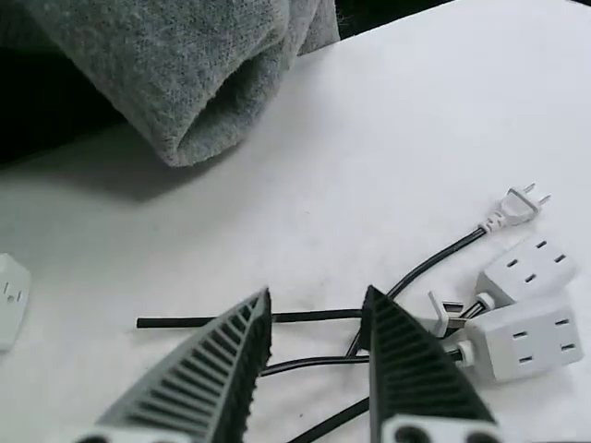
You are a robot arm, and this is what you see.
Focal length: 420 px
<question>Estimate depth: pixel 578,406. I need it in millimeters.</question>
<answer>about 186 millimeters</answer>
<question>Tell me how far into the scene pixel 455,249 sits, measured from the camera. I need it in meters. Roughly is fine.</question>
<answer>about 0.23 meters</answer>
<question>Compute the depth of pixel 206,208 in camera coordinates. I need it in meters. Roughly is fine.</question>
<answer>about 0.25 meters</answer>
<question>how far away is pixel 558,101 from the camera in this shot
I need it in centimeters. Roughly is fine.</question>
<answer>about 30 centimeters</answer>
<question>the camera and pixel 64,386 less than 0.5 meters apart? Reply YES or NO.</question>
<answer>YES</answer>
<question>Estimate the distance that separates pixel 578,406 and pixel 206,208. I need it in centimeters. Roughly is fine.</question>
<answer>about 21 centimeters</answer>
